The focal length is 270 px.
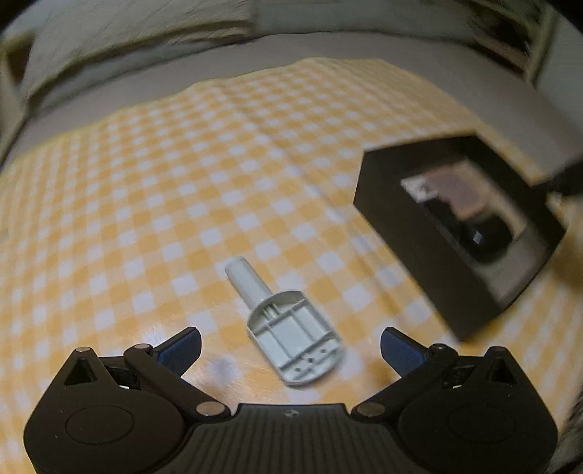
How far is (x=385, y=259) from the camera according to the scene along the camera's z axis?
0.247 metres

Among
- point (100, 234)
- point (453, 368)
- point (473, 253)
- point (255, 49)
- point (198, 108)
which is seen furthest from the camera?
point (255, 49)

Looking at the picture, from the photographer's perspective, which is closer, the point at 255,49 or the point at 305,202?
the point at 305,202

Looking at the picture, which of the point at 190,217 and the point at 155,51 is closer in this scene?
the point at 190,217

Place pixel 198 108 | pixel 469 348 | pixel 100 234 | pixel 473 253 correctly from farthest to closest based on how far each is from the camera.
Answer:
1. pixel 198 108
2. pixel 100 234
3. pixel 473 253
4. pixel 469 348

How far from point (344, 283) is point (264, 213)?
110mm

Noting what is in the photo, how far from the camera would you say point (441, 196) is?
0.873 feet

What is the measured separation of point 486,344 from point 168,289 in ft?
0.971

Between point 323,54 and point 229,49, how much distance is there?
0.290 meters

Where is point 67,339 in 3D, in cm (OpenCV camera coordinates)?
(-20.4, 6.8, 18.0)

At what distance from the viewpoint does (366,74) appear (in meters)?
0.496

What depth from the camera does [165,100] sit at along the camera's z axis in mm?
435

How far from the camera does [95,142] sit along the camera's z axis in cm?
35.2

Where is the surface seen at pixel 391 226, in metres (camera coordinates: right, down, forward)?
(0.090, -0.034, 0.230)

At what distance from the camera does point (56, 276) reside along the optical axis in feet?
0.704

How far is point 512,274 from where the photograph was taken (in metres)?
0.231

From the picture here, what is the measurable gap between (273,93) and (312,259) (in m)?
0.362

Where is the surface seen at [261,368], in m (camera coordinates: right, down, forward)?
(-0.021, 0.076, 0.190)

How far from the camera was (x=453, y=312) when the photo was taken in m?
0.193

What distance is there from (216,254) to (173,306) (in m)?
0.064

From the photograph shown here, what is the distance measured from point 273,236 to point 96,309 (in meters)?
0.184

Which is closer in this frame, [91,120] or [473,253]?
[473,253]

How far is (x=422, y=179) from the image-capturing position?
0.275 meters
